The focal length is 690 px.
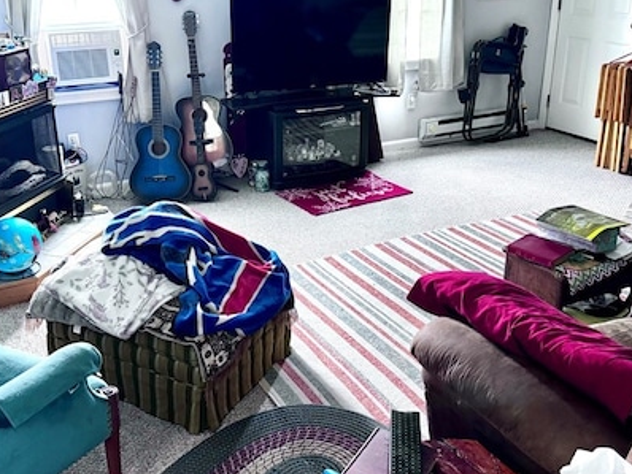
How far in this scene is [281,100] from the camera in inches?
184

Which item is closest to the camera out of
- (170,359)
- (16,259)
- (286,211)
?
(170,359)

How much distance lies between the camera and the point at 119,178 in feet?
15.1

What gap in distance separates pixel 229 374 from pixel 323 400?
0.38 metres

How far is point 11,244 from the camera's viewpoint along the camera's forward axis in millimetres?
3202

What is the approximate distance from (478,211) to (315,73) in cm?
145

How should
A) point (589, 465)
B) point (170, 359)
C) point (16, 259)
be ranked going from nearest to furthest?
1. point (589, 465)
2. point (170, 359)
3. point (16, 259)

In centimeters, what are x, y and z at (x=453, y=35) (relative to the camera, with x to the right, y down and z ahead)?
(108, -159, 537)

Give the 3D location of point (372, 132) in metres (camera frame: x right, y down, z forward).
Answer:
(0.43, -0.81, 5.26)

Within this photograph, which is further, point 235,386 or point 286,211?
point 286,211

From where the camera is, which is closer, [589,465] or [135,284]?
[589,465]

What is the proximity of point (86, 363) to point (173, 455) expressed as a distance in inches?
25.0

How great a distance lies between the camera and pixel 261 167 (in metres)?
4.73

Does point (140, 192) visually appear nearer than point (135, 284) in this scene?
No

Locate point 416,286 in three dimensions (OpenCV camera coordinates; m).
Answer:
(0.30, 0.14, 2.07)

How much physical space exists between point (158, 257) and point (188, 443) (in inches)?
25.3

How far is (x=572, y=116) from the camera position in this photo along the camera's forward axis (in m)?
6.04

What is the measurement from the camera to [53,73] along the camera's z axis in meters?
4.23

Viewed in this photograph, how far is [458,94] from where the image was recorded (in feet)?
19.0

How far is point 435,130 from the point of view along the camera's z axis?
5.80 m

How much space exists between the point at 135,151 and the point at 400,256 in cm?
200

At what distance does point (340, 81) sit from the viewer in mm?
4816

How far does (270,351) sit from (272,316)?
10.9 inches
